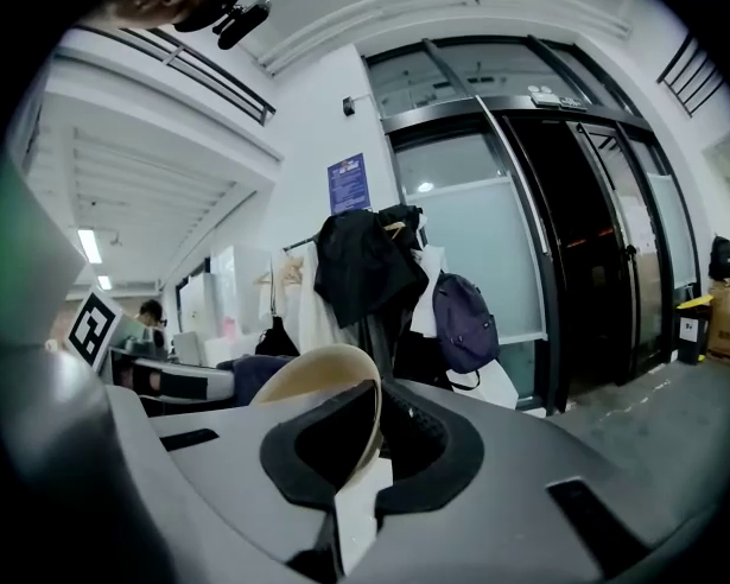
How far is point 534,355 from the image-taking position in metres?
1.05

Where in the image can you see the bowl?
(313, 374)

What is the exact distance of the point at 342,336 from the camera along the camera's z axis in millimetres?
899

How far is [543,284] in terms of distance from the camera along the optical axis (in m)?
0.92

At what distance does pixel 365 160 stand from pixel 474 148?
3.321 ft

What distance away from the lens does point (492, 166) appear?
3.641 ft

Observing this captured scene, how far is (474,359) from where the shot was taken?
54.4 cm

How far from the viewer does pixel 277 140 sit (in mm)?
1451

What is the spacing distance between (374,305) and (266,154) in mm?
1815

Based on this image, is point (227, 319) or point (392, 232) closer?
point (392, 232)

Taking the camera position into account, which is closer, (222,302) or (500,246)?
(500,246)

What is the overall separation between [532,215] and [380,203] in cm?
107.7

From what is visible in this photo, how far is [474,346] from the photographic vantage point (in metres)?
0.55

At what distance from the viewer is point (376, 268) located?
64.3 cm

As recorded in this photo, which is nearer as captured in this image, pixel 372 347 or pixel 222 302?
pixel 372 347

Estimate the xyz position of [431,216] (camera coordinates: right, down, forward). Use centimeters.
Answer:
(51.0, -58.8, 127.5)

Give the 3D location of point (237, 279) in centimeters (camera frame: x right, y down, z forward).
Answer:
(-91.2, -9.0, 115.0)

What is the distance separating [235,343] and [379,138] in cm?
170.9
